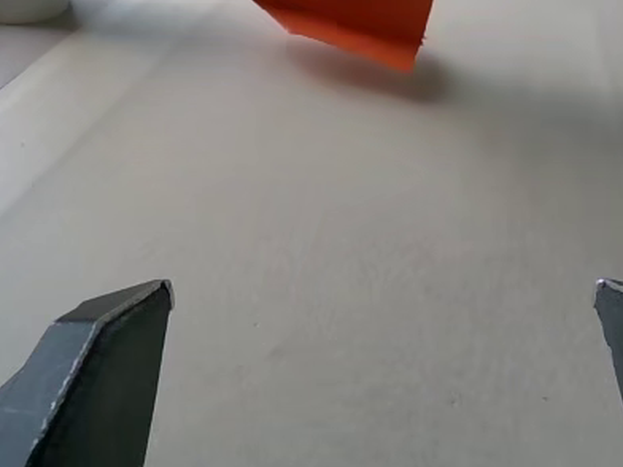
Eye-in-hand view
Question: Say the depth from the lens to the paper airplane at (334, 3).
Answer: 0.382 m

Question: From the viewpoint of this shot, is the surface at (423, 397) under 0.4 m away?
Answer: Yes

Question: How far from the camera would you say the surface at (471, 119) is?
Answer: 0.368 m

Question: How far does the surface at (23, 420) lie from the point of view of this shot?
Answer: 0.063 m

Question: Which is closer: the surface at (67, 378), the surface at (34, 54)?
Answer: The surface at (67, 378)

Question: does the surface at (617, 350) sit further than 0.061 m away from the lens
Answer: Yes

